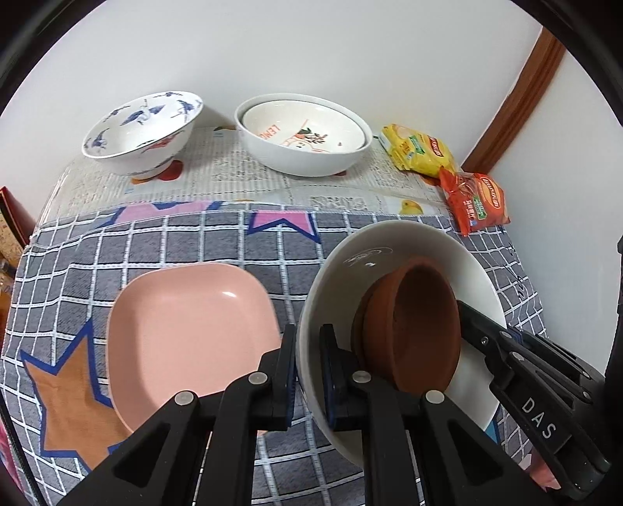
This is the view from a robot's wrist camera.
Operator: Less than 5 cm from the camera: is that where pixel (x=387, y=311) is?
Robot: No.
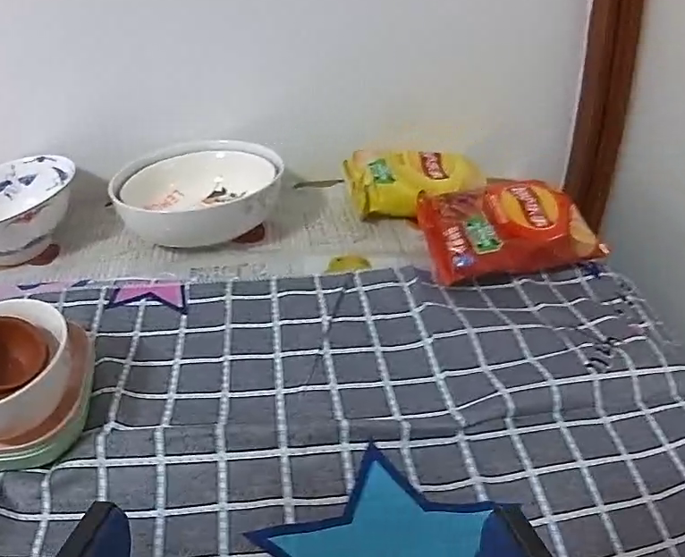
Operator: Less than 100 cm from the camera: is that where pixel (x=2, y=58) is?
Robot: Yes.
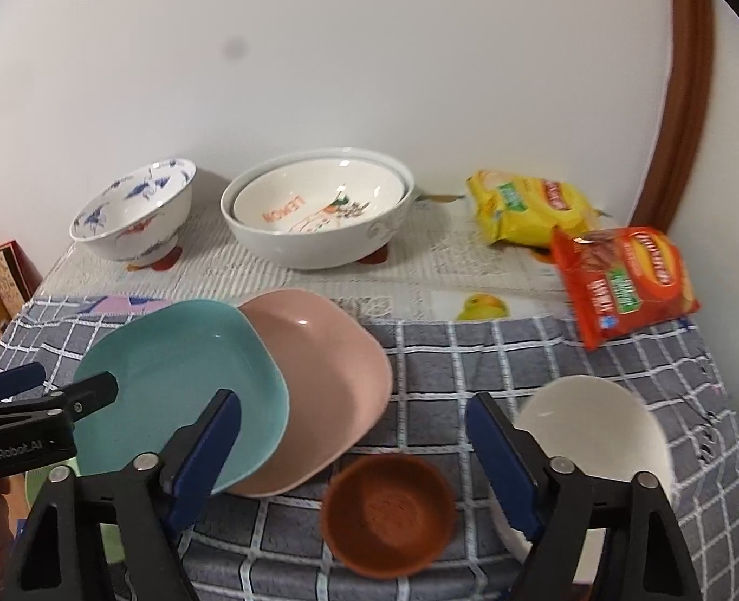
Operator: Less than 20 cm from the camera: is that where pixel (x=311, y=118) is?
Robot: No.
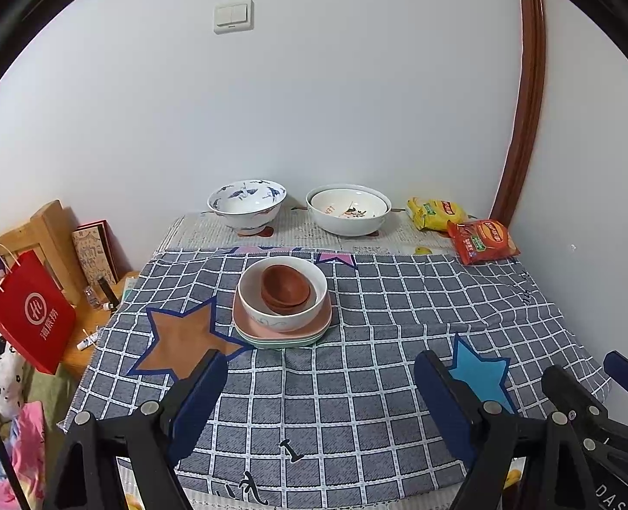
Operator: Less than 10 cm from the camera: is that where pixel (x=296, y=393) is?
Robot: No.
